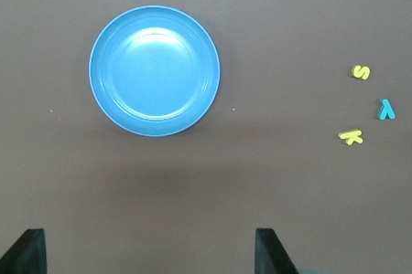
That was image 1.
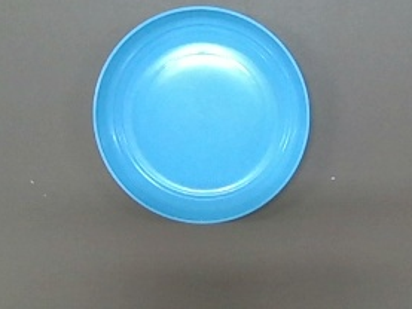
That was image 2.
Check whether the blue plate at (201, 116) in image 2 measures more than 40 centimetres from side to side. no
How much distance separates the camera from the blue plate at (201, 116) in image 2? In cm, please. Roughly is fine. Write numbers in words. fifty-four centimetres
